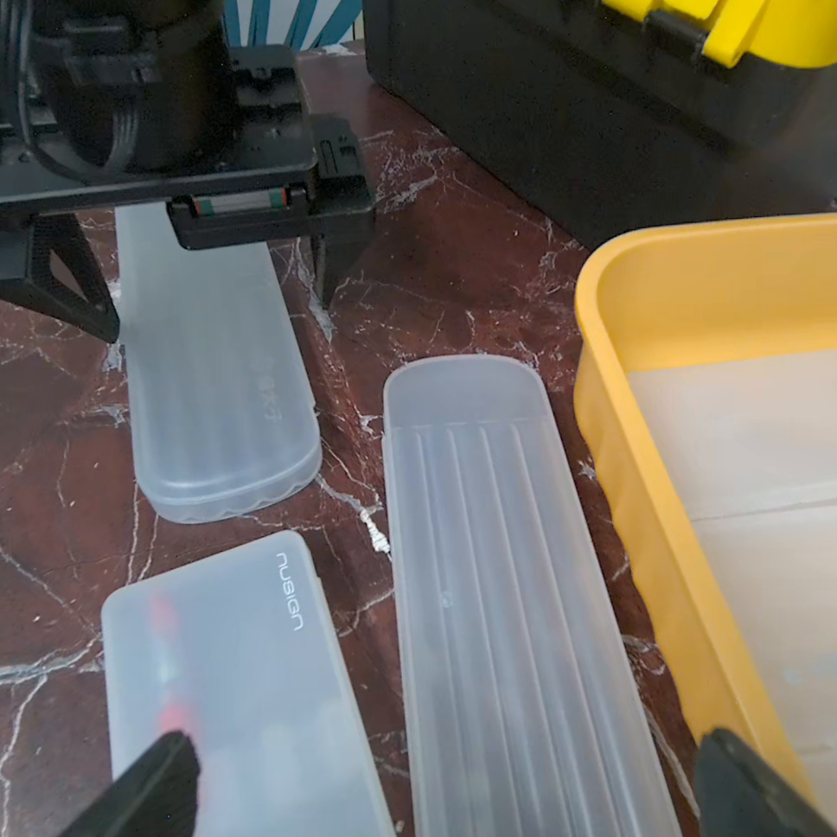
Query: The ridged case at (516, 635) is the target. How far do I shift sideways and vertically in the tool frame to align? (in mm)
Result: right 24 mm, down 63 mm
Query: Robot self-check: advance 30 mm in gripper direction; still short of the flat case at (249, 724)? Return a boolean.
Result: true
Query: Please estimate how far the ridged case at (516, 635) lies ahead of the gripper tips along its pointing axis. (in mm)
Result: roughly 88 mm
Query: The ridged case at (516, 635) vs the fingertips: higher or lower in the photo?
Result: higher
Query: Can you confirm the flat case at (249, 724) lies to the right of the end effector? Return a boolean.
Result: false
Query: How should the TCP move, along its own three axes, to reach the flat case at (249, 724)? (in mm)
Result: left 59 mm, down 66 mm, forward 57 mm
